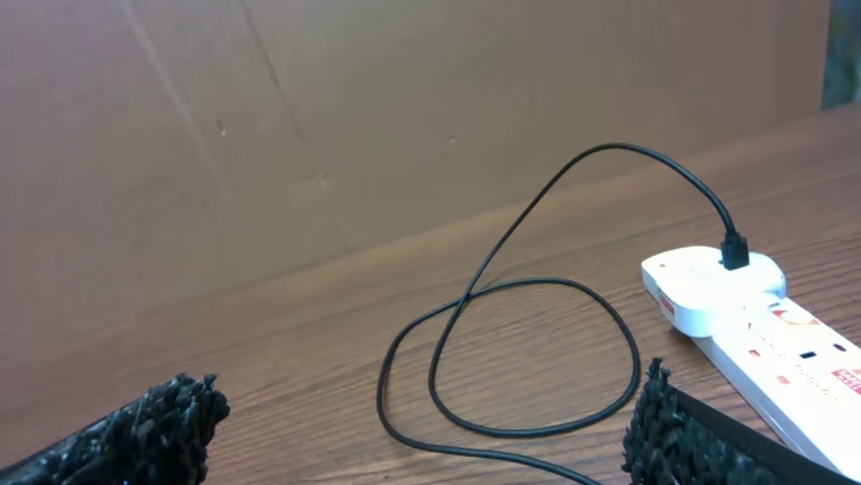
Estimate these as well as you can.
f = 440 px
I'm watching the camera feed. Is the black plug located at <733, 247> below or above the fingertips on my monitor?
above

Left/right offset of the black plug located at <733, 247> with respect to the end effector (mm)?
188 right

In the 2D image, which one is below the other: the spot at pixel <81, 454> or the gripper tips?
the spot at pixel <81, 454>

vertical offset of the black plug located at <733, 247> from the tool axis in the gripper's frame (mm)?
43 down

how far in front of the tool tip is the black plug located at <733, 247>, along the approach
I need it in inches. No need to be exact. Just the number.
7

